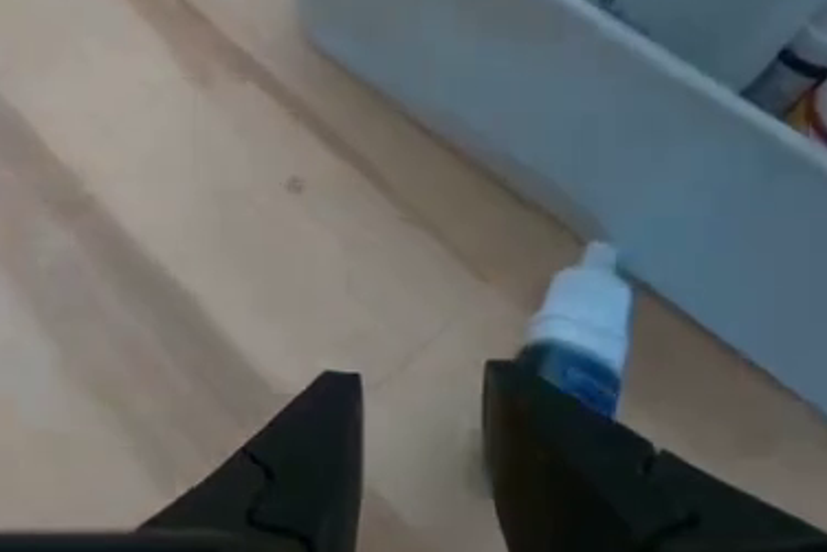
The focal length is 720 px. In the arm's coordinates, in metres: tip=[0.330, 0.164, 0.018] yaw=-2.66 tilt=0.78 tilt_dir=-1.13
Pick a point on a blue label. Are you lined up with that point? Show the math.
Blue label: at (590, 379)
Going straight down, the gripper lands at: (404, 427)
Error right in the image ~ 0.029 m
Error up in the image ~ 0.004 m
Image right, in the arm's axes = (cos(yaw), sin(yaw)) = (cos(-2.66), sin(-2.66)) = (-0.886, -0.463)
Image up, in the arm's axes = (-sin(yaw), cos(yaw)) = (0.463, -0.886)
Move = error right * image right + error up * image up = 0.029 * (-0.886, -0.463) + 0.004 * (0.463, -0.886) = (-0.024, -0.017) m
New position = tip + move = (0.330, 0.164) + (-0.024, -0.017) = (0.306, 0.147) m
Length of the move = sqrt((-0.024)**2 + (-0.017)**2) = 0.029 m
Lined up (within 0.02 m)? 0.029 >= 0.02, so no
